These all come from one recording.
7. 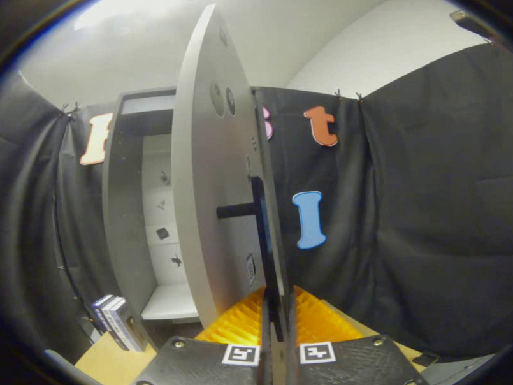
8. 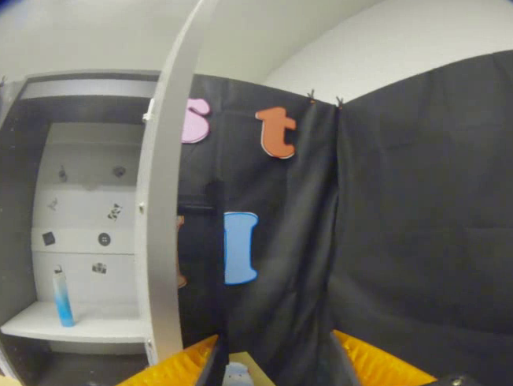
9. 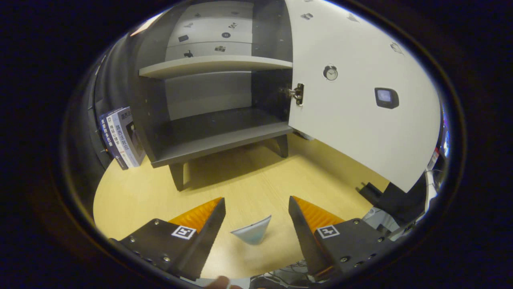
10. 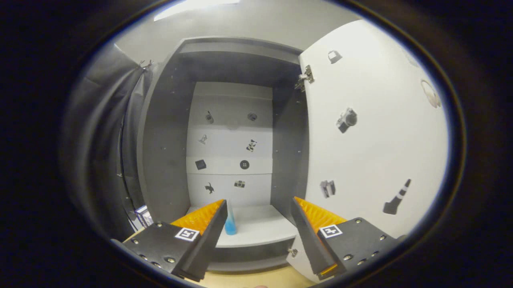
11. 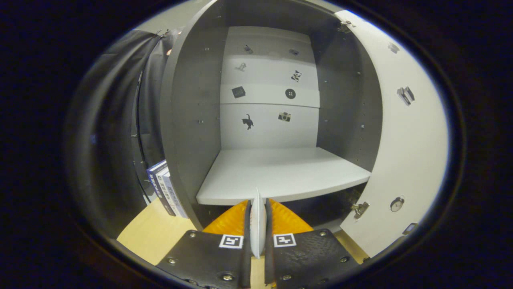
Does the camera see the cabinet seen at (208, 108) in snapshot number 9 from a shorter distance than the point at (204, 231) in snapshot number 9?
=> Nope
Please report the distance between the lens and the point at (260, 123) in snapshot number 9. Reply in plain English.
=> Roughly 34.4cm.
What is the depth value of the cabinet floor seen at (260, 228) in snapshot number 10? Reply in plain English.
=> Close to 33.3cm.
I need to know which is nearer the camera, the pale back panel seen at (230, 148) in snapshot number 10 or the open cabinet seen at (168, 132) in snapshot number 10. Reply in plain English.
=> Closer: the open cabinet
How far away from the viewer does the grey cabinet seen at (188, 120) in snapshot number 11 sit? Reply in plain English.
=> 15.3cm from the camera.
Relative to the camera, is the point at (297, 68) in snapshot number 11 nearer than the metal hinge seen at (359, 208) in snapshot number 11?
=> Nope
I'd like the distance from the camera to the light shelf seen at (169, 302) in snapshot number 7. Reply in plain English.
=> Around 44.3cm.
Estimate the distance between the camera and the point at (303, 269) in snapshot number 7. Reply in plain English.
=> 100.9cm from the camera.
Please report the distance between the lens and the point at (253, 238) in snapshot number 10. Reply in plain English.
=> Roughly 27.4cm.
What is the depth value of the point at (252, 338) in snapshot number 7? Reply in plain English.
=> Maybe 7.9cm.
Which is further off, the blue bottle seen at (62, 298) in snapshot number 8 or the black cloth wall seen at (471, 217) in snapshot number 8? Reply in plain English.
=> the black cloth wall
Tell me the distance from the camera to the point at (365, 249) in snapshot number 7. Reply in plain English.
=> 103.3cm, roughly.
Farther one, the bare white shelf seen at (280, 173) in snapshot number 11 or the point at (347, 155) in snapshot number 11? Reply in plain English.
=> the point at (347, 155) in snapshot number 11
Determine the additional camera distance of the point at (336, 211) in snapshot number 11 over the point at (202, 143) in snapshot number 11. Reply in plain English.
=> Around 8.9cm deeper.
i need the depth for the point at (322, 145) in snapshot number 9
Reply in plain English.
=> 49.4cm.
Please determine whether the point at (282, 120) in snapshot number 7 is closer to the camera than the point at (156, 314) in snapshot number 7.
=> Nope
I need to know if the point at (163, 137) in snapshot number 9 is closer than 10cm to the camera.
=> Nope
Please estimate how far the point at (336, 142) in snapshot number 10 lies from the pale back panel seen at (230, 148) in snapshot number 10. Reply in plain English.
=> Straight line: 40.4cm.
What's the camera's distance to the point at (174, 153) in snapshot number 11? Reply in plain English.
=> Looks like 11.8cm.
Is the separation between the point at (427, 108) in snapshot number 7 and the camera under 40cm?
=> Nope
